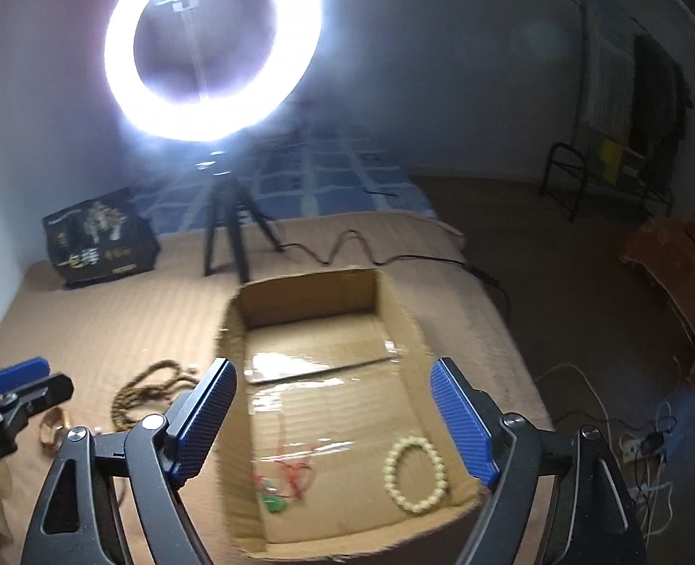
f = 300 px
the green pendant at (274, 503) depth (from camera) - 17.7 cm.
the spot at pixel (399, 402) depth (from camera) - 25.4 cm.
the box at (320, 285) depth (from camera) - 31.5 cm.
the spot at pixel (547, 267) depth (from camera) - 94.2 cm.
the spot at pixel (459, 228) depth (from camera) - 113.7 cm.
